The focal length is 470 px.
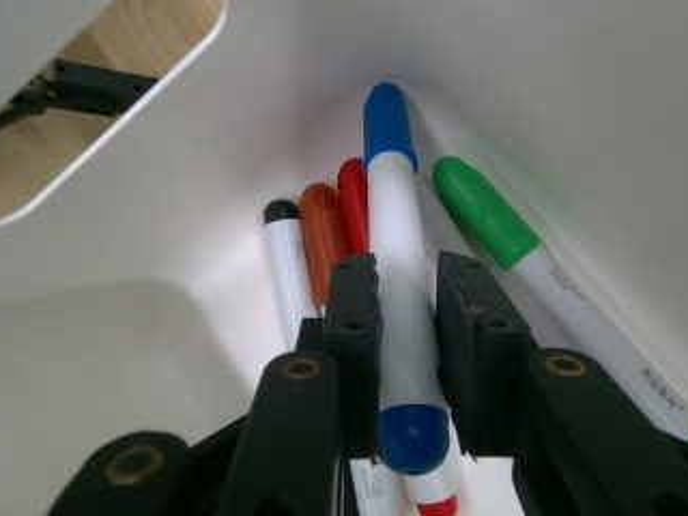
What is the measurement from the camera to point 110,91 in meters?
0.19

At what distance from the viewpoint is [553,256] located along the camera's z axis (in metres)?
0.16

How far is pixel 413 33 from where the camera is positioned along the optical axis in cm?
14.1

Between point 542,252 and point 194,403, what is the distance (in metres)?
0.15

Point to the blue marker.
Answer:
(398, 291)

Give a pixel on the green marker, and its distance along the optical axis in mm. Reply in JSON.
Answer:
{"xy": [534, 259], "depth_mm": 161}

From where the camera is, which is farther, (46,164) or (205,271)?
(46,164)

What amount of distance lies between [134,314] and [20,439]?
57 mm

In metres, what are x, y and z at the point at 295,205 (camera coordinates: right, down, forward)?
(-0.019, -0.021, 0.185)

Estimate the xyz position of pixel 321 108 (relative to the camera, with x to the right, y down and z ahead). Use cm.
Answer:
(-0.8, -5.4, 16.8)

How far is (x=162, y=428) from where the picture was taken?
180 millimetres

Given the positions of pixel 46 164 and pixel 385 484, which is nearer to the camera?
pixel 385 484

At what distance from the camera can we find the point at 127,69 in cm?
22.5

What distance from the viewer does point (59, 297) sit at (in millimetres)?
153

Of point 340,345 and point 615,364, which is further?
point 615,364

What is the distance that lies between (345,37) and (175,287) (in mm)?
117

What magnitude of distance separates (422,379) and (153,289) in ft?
0.45

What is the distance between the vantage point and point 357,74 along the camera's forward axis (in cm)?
15.9

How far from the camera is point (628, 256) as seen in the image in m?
0.15
